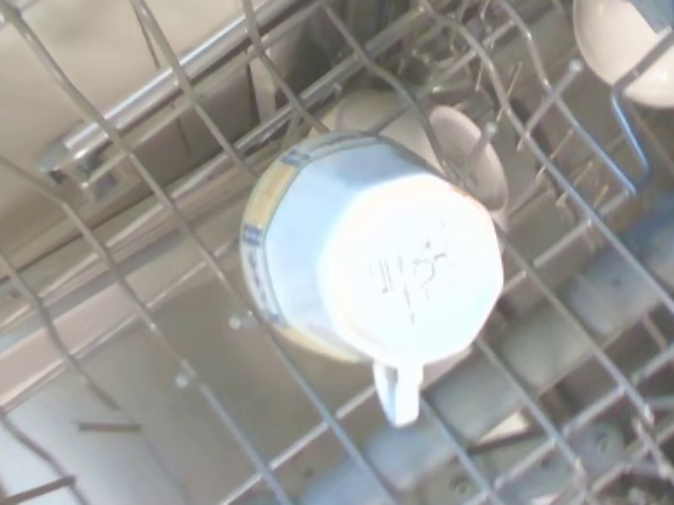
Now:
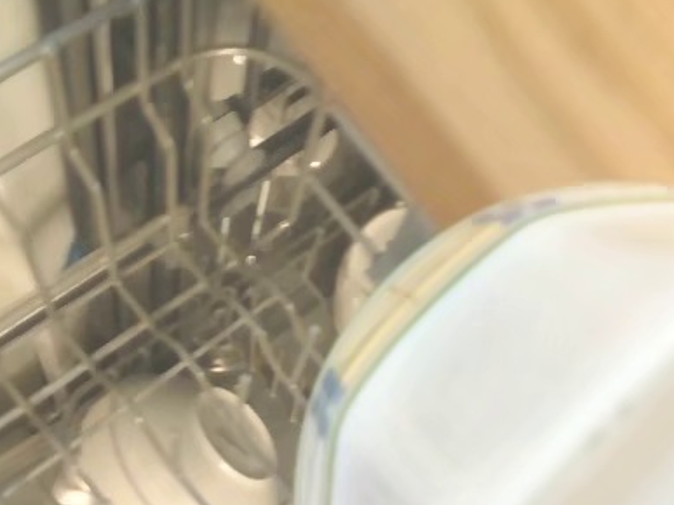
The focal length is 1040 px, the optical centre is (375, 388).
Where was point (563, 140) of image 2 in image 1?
out of view
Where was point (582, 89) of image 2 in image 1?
out of view
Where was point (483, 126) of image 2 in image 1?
out of view
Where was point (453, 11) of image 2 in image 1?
out of view
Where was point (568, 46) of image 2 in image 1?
out of view
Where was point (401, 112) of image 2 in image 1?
out of view
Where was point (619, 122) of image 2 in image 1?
out of view
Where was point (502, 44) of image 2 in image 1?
out of view
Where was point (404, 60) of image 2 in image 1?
out of view
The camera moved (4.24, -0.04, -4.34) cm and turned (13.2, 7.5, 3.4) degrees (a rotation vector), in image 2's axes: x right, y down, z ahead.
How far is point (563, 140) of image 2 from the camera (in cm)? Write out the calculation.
Same point in image 1: out of view, so can't triangulate
Depth ≈ 19.5 cm
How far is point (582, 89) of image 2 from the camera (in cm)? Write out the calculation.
Same point in image 1: out of view, so can't triangulate
Depth ≈ 19.9 cm
